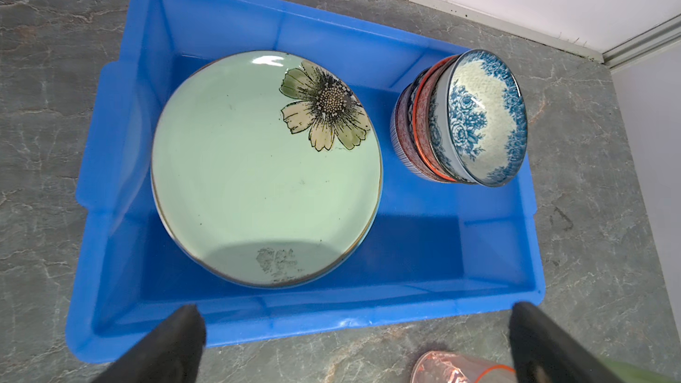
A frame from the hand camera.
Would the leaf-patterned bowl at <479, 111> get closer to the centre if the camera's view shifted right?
Yes

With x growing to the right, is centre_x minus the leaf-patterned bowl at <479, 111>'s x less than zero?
Yes

